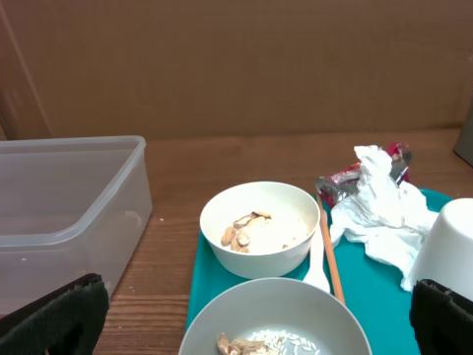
(1) need to line the fingers up with the cup, which way, left or right?
Solution: right
(2) whats the distance to the slim wooden stick from the gripper fingers
Use cm.
Solution: 21.6 centimetres
(3) How much farther forward along the approach axis is the cup than the fingertips? Use cm.
Solution: 11.2 centimetres
